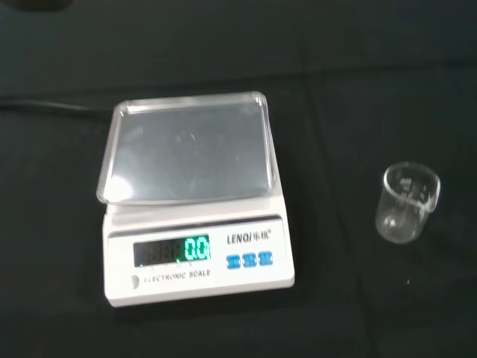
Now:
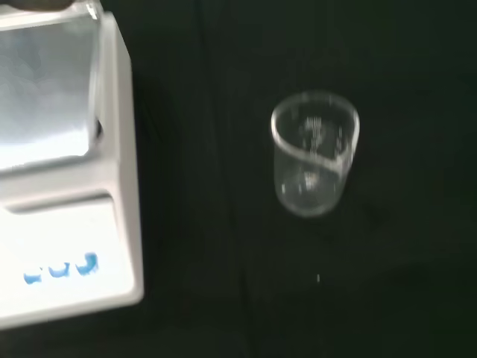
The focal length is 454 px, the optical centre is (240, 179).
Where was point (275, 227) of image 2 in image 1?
[376, 247]
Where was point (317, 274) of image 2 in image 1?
[408, 279]
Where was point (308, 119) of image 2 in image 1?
[403, 179]
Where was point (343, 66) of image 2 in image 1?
[417, 143]
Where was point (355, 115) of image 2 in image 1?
[437, 178]
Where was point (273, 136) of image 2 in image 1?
[385, 184]
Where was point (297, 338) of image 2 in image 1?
[397, 317]
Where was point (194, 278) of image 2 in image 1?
[325, 276]
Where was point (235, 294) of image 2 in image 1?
[354, 288]
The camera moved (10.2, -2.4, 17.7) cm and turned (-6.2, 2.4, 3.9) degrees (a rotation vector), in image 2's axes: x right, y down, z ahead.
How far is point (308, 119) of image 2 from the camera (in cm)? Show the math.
Match in image 1: (403, 179)
Lens distortion: small
With the camera's turn undone = (403, 179) rotated by (6.2, -2.4, -3.9) degrees = (381, 120)
Disparity in x = 381 − 308 = 73 px
Pixels from centre = 381 − 240 = 141 px
Depth = (focal length × move right − pixels from centre × move ahead) ÷ disparity = (454 × 10.2 − 141 × 17.7) ÷ 73 = (4630.8 − 2495.7) ÷ 73 = 2135.1 ÷ 73 = 29.2 cm
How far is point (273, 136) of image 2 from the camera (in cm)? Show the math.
Match in image 1: (385, 184)
Lens distortion: small
With the camera's turn undone = (385, 184) rotated by (6.2, -2.4, -3.9) degrees = (363, 126)
Disparity in x = 363 − 273 = 90 px
Pixels from centre = 363 − 240 = 123 px
Depth = (focal length × move right − pixels from centre × move ahead) ÷ disparity = (454 × 10.2 − 123 × 17.7) ÷ 90 = (4630.8 − 2177.1) ÷ 90 = 2453.7 ÷ 90 = 27.3 cm
